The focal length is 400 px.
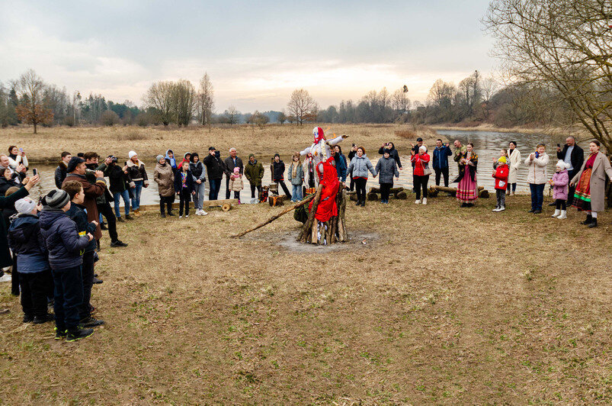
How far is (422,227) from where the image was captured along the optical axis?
34.3ft

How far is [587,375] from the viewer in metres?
4.29

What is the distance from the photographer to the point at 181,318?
574 cm

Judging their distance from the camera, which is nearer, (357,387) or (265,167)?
(357,387)

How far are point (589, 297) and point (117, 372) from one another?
6.52 metres

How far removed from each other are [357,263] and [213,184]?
7397 mm

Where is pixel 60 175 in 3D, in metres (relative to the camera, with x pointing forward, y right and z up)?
(8.65, -5.25, 0.60)

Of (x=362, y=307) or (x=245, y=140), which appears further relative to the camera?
(x=245, y=140)

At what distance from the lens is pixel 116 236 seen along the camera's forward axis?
29.9 feet

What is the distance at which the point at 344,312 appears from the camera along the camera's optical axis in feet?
19.2

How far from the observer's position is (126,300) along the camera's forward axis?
20.7 feet

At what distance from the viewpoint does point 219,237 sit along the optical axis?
9.88 metres

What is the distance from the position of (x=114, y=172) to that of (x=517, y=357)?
1015 cm

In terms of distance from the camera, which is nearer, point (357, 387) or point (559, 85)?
point (357, 387)

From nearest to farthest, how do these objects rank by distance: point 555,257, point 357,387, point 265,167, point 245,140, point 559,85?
point 357,387 < point 555,257 < point 559,85 < point 265,167 < point 245,140

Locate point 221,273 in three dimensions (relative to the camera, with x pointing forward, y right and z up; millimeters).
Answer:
(7434, -1556, -1296)

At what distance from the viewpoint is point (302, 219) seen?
1009 centimetres

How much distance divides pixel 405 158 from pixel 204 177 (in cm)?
2670

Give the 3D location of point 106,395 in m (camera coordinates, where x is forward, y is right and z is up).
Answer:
(4.05, -2.00, -1.93)

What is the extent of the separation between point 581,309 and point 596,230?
194 inches

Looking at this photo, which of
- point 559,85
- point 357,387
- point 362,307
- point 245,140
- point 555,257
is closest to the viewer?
point 357,387

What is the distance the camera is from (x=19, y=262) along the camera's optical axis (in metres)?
5.20

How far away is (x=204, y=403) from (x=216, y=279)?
3.26 m
